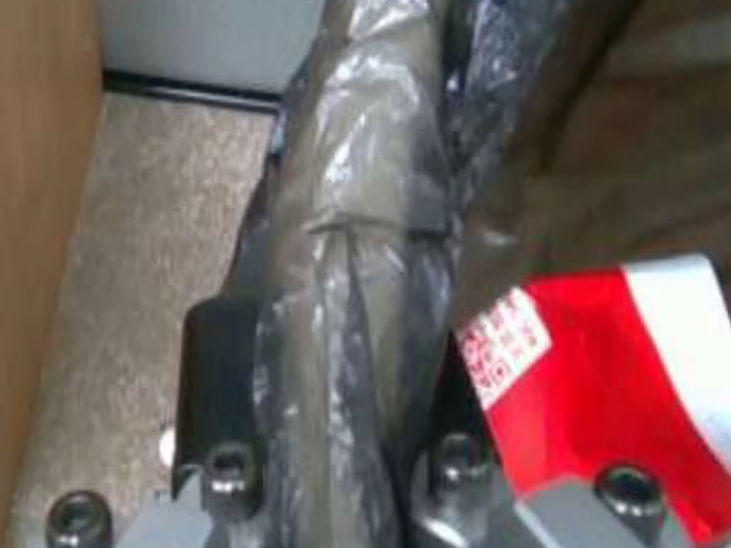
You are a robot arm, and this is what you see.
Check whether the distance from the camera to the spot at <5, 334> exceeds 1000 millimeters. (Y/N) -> N.
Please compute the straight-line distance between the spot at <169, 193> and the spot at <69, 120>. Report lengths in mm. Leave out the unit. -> 90
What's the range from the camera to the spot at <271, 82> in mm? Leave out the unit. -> 605
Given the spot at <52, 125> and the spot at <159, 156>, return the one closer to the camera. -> spot at <52, 125>
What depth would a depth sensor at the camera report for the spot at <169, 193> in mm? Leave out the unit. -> 558
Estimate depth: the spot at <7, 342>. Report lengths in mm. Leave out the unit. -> 401
